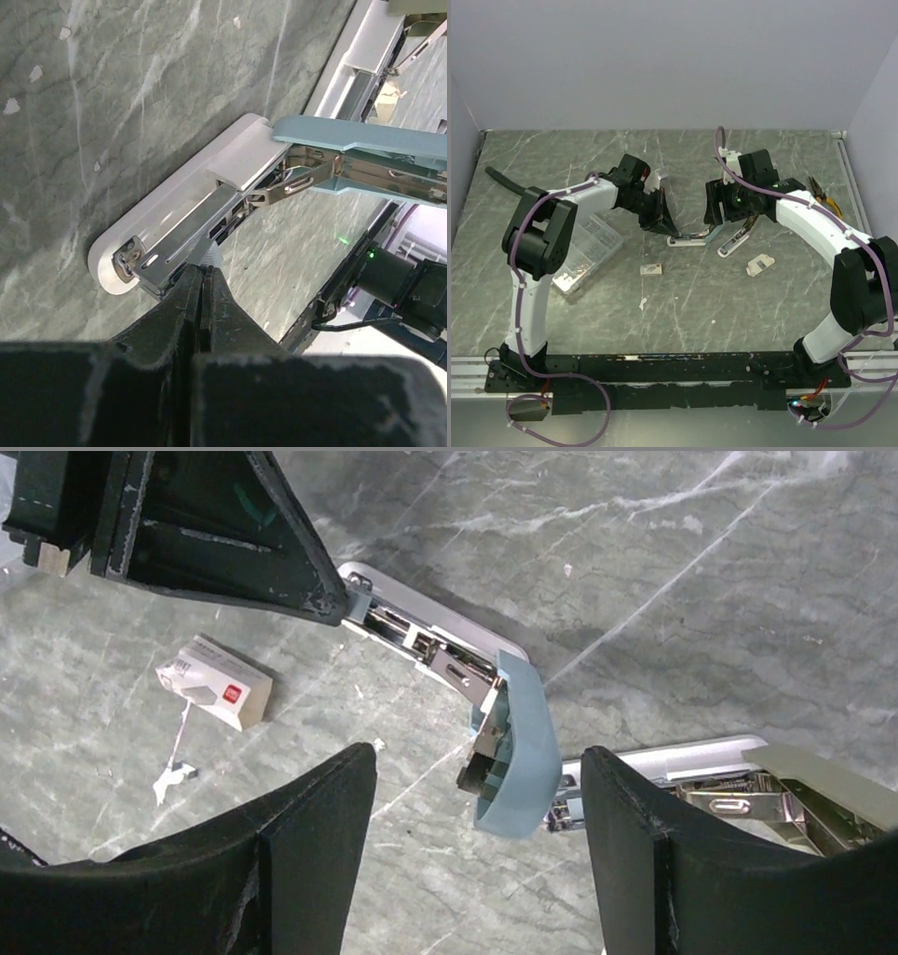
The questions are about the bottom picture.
Prompt: Work out how far the gripper fingertips are from the grey lid seen at (846, 783). [inches] Roughly is fine.
Response: 5 inches.

